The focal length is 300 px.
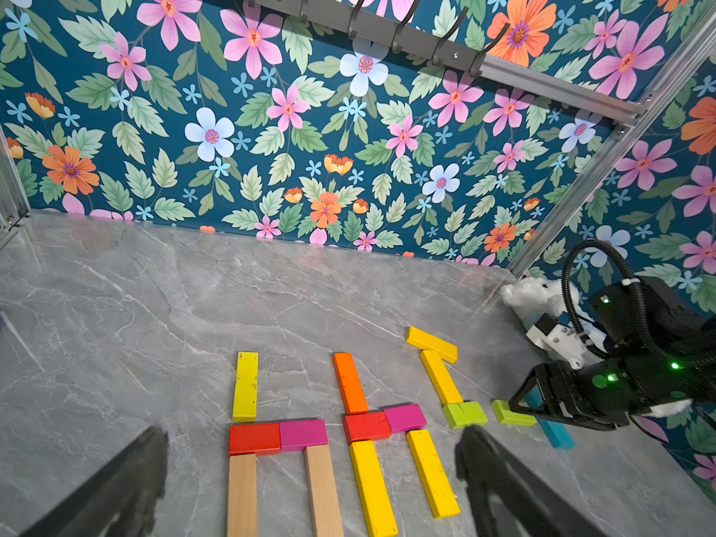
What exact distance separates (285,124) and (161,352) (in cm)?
41.3

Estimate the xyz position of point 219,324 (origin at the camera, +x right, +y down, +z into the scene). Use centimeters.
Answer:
(-22.2, 8.4, 45.3)

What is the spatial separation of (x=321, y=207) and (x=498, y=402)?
1.557 feet

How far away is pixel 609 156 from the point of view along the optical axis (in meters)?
0.715

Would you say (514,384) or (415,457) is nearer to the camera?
(415,457)

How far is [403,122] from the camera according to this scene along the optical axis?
0.592 m

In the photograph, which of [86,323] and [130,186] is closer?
[86,323]

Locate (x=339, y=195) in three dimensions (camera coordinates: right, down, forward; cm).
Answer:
(-4.5, -14.8, 65.6)

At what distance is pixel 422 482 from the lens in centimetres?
39.5

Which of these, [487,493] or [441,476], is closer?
[487,493]

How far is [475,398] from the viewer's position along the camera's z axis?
525mm

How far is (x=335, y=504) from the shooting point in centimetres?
33.2

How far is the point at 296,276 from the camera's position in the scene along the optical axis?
1.947 ft

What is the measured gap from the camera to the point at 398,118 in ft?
1.917

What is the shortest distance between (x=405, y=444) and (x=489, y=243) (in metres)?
0.581

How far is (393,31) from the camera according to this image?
465 mm

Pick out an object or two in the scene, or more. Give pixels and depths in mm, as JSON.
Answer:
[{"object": "green block", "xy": [464, 414], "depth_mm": 478}, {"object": "yellow-green block", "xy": [246, 385], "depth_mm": 386}, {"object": "pink block", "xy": [304, 435], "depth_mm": 369}, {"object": "orange block", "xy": [349, 381], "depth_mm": 449}, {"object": "red block", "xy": [253, 439], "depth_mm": 343}]

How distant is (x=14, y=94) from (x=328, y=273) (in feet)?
1.933
